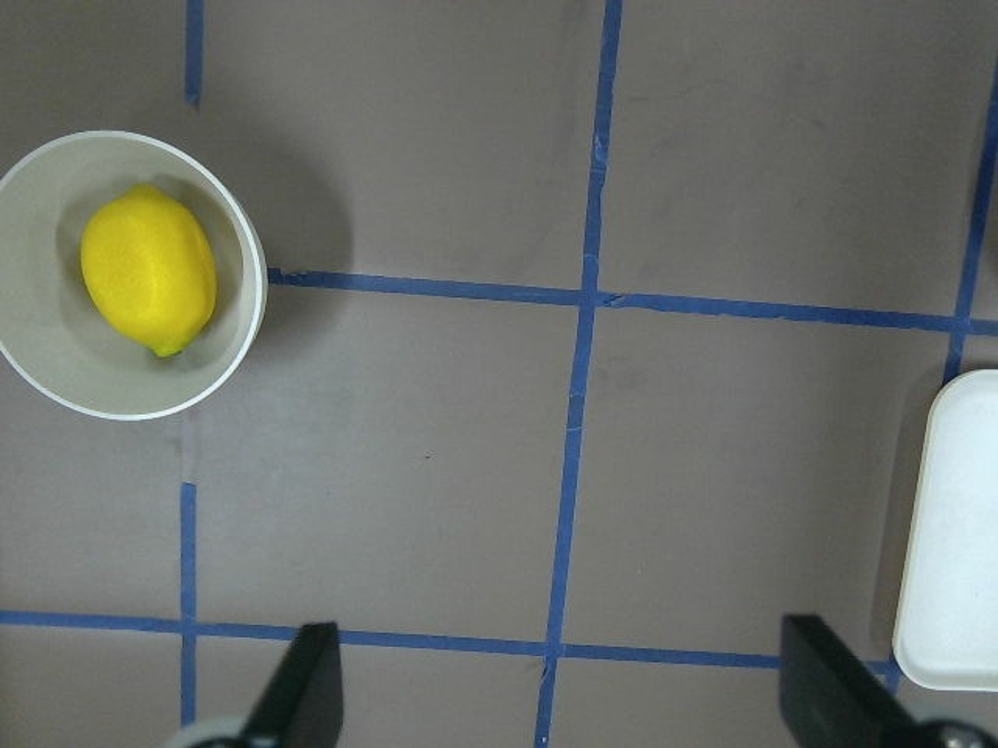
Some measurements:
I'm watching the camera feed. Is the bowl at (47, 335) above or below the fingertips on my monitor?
above

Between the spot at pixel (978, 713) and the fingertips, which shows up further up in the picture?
the fingertips

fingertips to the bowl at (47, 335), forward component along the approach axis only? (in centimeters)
25.5 cm

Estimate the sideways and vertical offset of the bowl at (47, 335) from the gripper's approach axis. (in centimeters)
27.0 cm left, 5.1 cm up

